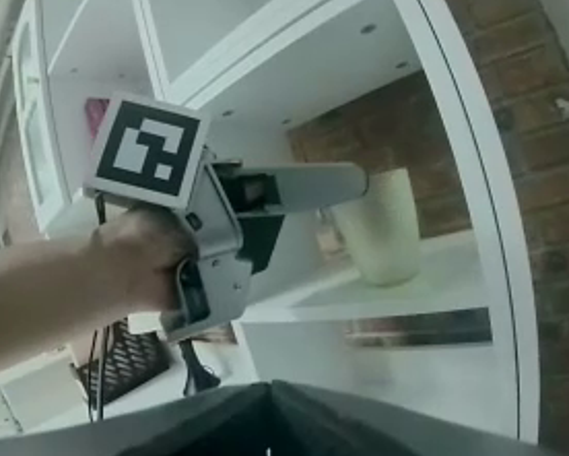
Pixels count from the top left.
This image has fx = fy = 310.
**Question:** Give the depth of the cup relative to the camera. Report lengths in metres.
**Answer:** 0.262 m

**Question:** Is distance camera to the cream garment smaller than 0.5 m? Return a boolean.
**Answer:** I can't tell, because I don't see any cream garment.

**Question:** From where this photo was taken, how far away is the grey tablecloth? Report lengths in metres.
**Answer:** I can't tell, because I don't see any grey tablecloth.

